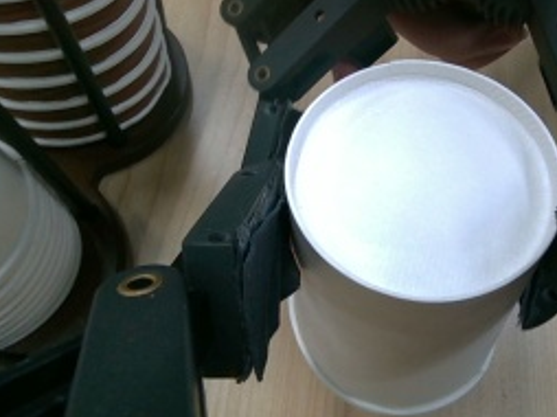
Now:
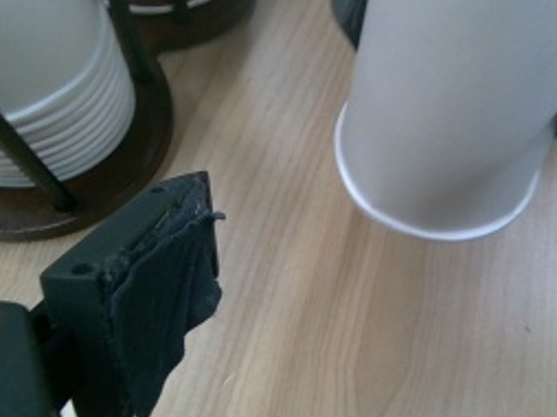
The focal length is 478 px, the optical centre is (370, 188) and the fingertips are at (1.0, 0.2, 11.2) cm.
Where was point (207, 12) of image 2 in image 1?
[142, 130]
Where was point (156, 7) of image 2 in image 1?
[88, 137]
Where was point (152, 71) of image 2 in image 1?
[94, 203]
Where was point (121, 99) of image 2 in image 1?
[65, 247]
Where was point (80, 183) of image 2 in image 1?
[28, 342]
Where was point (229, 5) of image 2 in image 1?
[163, 118]
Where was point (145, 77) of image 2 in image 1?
[89, 212]
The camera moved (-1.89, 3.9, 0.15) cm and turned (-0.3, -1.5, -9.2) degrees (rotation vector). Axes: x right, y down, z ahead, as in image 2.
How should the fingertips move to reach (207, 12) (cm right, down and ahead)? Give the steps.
Same point in image 1: (142, 130)
Lens distortion: small
Corrected for the turn = (142, 130) rotated by (0.3, 1.5, 9.2) degrees = (169, 94)
Shift in y = 94 - 12 = 82 px
Pixels from centre = 94 - 188 = -94 px
Depth = (focal length * move down - pixels from centre * move ahead) / shift = (478 * 3.9 - (-94) * 0.15) / 82 = (1864.2 - (-14.1)) / 82 = 1878.3 / 82 = 22.9 cm
Right of the camera ~ -7.9 cm
Down from the camera ~ -8.5 cm
Offset = (right, down, depth) - fingertips = (-7.9, -8.5, 22.9) - (1.0, 0.2, 11.2) = (-8.9, -8.7, 11.7) cm
If I closed now, would that point be between the fingertips? no
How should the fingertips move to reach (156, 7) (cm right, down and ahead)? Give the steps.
Same point in image 1: (88, 137)
Lens distortion: small
Corrected for the turn = (88, 137) rotated by (0.3, 1.5, 9.2) degrees = (116, 92)
Shift in y = 92 - 7 = 85 px
Pixels from centre = 92 - 188 = -96 px
Depth = (focal length * move down - pixels from centre * move ahead) / shift = (478 * 3.9 - (-96) * 0.15) / 85 = (1864.2 - (-14.4)) / 85 = 1878.6 / 85 = 22.1 cm
Right of the camera = (x - centre x) * depth / focal length = (156 - 370) * 22.1 / 478 = -9.9 cm
Down from the camera = (y - centre y) * depth / focal length = (7 - 188) * 22.1 / 478 = -8.4 cm
Offset = (right, down, depth) - fingertips = (-9.9, -8.4, 22.1) - (1.0, 0.2, 11.2) = (-10.9, -8.6, 10.9) cm
If I closed now, would that point be between the fingertips? no
